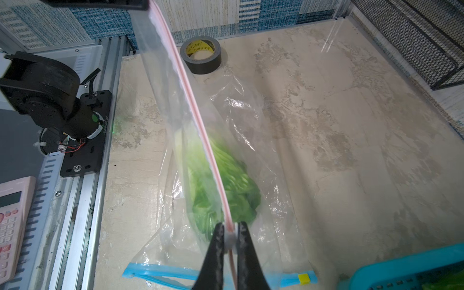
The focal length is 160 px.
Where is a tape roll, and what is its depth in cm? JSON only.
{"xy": [200, 67], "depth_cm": 41.4}
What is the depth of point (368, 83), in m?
0.41
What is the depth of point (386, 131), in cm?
34.9
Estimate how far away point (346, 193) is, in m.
0.30
